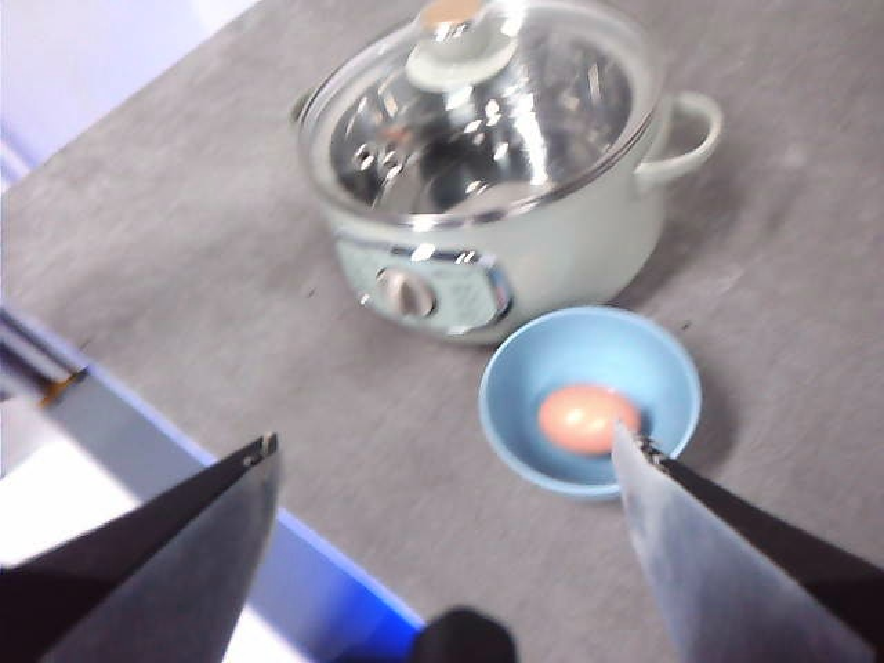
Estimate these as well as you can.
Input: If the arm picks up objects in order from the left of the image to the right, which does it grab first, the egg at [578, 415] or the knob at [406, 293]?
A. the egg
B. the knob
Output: B. the knob
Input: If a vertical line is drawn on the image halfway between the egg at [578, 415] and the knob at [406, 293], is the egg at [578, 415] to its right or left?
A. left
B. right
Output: B. right
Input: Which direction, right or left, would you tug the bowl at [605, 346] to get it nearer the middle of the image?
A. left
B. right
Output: A. left
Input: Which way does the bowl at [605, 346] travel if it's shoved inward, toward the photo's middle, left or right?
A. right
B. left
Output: B. left
